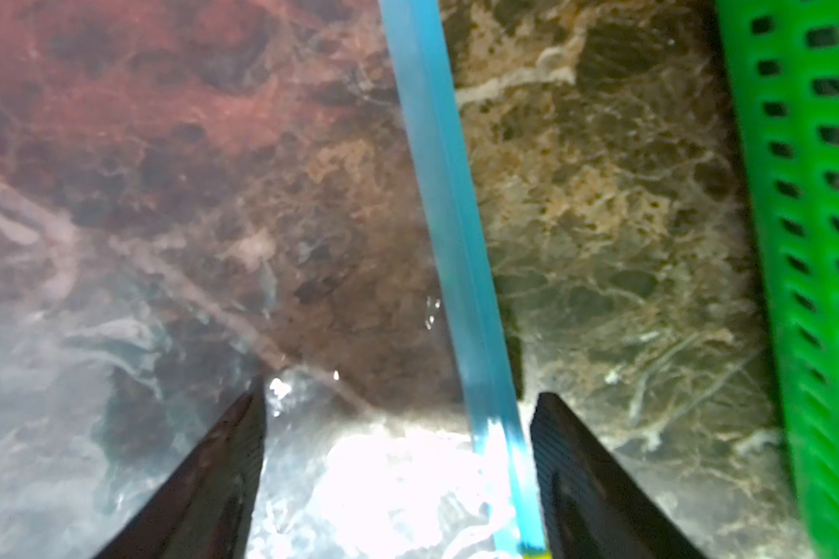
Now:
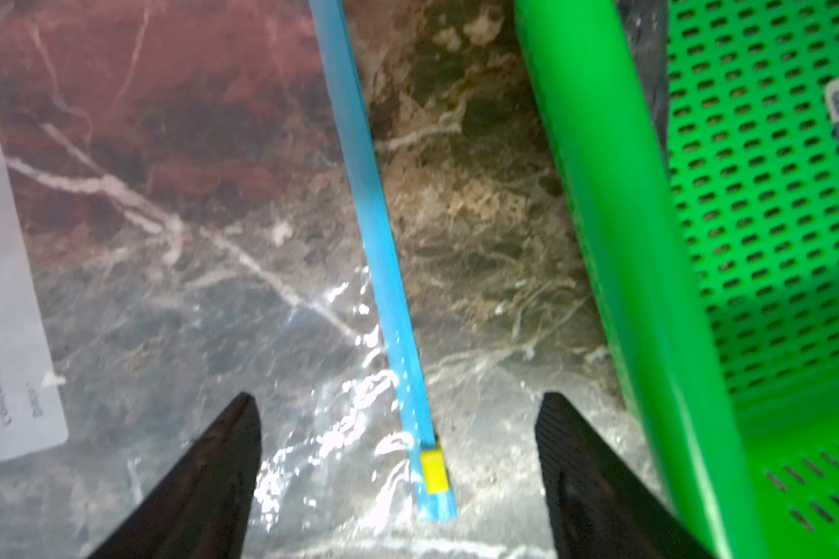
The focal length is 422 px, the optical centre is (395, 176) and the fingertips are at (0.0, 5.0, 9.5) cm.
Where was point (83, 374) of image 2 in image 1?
out of view
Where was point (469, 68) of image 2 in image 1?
out of view
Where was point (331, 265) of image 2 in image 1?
[343, 304]
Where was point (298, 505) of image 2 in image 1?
out of view
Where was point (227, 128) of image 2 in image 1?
[154, 58]
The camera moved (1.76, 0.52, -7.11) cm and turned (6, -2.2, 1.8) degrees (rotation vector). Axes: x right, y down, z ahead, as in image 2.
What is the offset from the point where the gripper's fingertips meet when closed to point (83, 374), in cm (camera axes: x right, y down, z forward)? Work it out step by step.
In image 1: out of view, so can't triangulate
Estimated depth ≈ 16.1 cm
Right of the camera ≈ -11.9 cm
Down from the camera ≈ 7.1 cm
From the fingertips = (right, down, depth) - fingertips = (-11.9, 7.1, 16.1) - (0.0, 5.0, 9.5) = (-11.9, 2.1, 6.6) cm
Between the fingers? no
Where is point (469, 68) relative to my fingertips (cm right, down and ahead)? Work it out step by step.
In image 1: out of view, so can't triangulate
Estimated depth ≈ 16.6 cm
Right of the camera ≈ 2.9 cm
Down from the camera ≈ -4.0 cm
From the fingertips = (right, down, depth) - fingertips = (2.9, -4.0, 16.6) - (0.0, 5.0, 9.5) = (2.9, -9.0, 7.1) cm
Between the fingers? no
